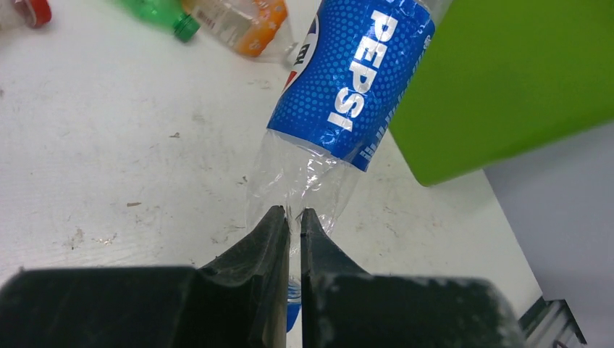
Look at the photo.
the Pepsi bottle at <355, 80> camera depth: 13.4 centimetres.
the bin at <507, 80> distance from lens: 41.0 centimetres.
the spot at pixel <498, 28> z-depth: 40.1 centimetres.
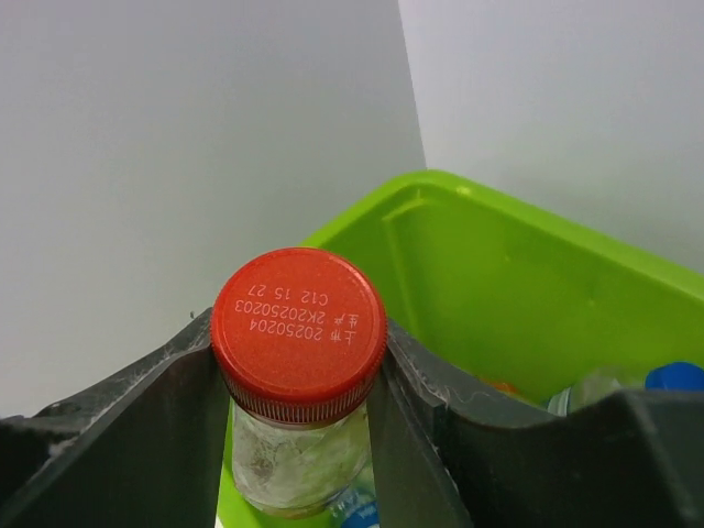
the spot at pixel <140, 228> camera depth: 47.7 centimetres.
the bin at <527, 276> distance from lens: 39.6 centimetres.
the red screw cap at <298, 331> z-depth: 10.1 centimetres.
